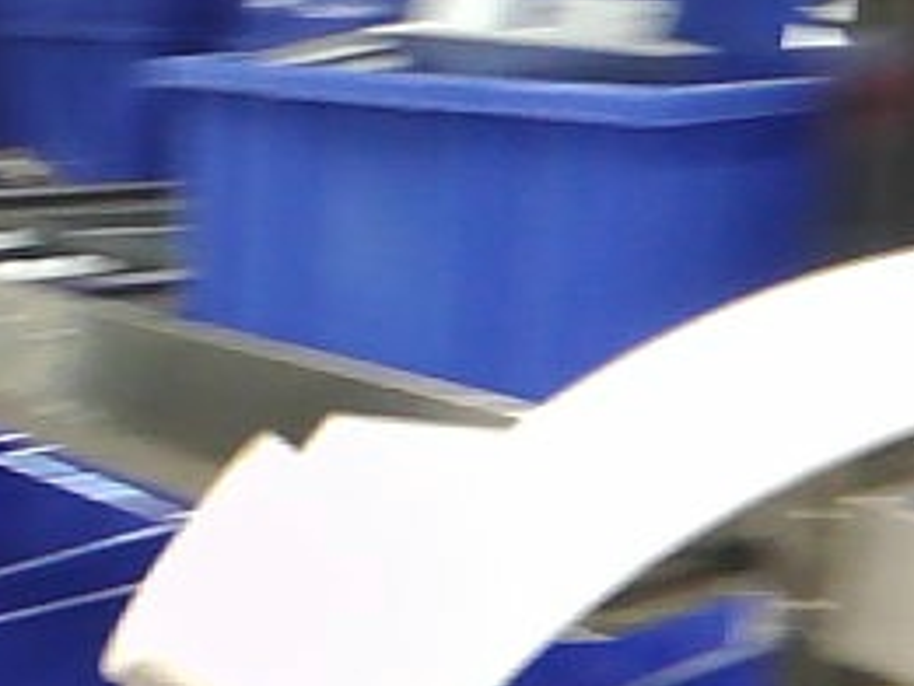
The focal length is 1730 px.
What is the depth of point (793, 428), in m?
0.102
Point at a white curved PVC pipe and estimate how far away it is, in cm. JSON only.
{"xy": [372, 572], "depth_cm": 11.3}
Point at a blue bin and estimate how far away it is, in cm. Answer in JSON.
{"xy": [499, 236], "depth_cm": 86.6}
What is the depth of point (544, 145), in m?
0.836
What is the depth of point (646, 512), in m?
0.099
